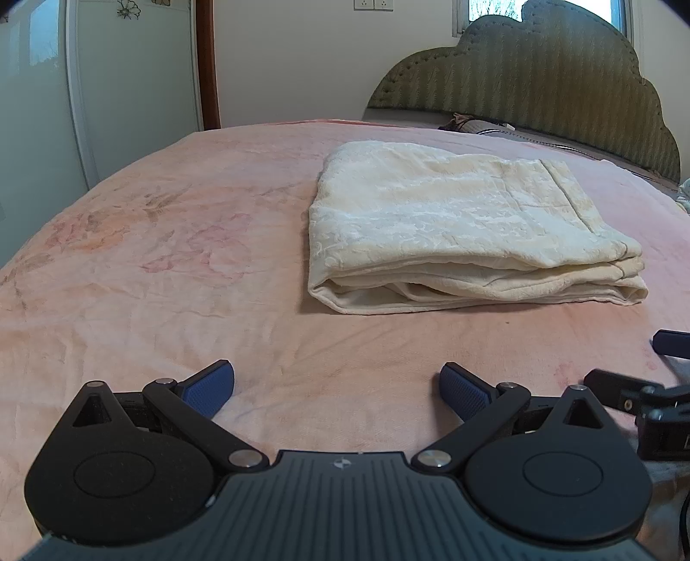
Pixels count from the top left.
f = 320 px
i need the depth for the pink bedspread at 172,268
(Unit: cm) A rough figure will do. It's roughly 21 cm from the lens.
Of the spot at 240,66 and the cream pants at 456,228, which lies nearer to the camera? The nearer one is the cream pants at 456,228.
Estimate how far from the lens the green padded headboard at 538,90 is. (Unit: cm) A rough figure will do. Roughly 107 cm.
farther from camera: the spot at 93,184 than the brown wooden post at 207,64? No
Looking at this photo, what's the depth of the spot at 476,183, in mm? About 273 mm.
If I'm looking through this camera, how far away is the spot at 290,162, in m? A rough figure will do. The spot at 290,162 sits about 0.38 m away.
